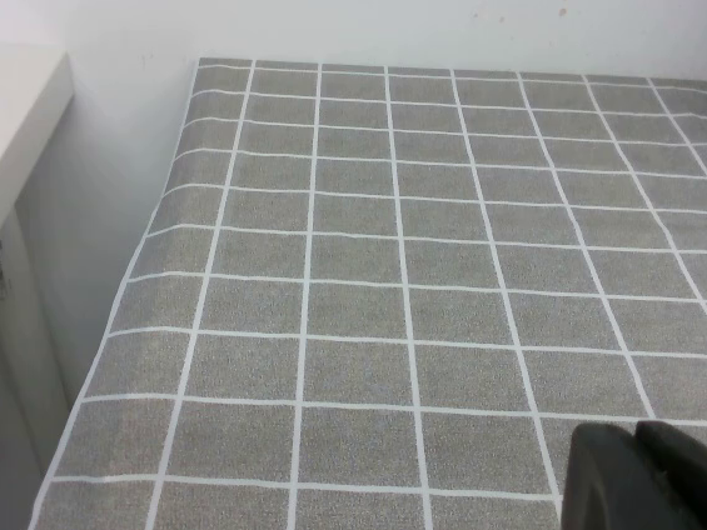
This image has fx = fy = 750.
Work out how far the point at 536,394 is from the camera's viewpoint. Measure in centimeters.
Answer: 32.2 cm
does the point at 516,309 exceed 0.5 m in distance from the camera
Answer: No
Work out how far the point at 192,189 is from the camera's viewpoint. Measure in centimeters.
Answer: 41.9 cm
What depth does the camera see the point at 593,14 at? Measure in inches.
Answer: 21.7 in
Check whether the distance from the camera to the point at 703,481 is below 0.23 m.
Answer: Yes
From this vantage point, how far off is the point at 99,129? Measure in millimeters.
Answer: 581 mm
